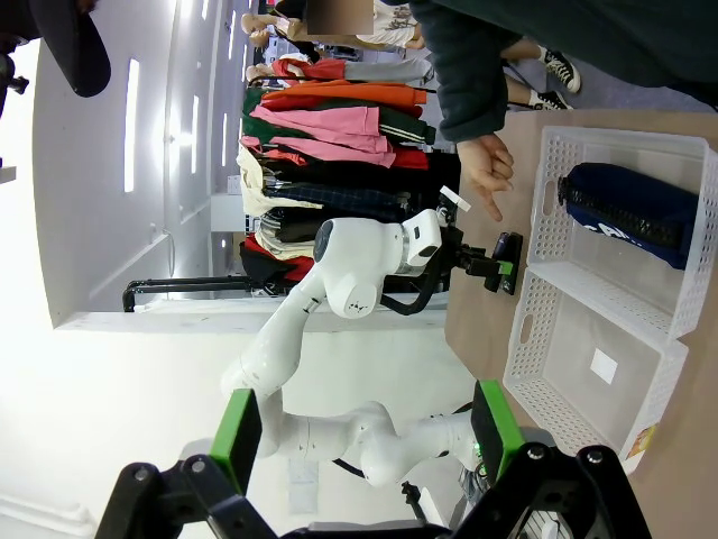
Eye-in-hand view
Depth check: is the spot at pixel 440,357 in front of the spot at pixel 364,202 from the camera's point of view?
No
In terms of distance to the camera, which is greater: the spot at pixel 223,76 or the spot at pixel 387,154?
The spot at pixel 223,76
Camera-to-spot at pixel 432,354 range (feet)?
About 7.2 ft
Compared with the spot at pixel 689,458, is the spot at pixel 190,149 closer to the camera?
No
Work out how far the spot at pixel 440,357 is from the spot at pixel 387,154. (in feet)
About 3.8 ft
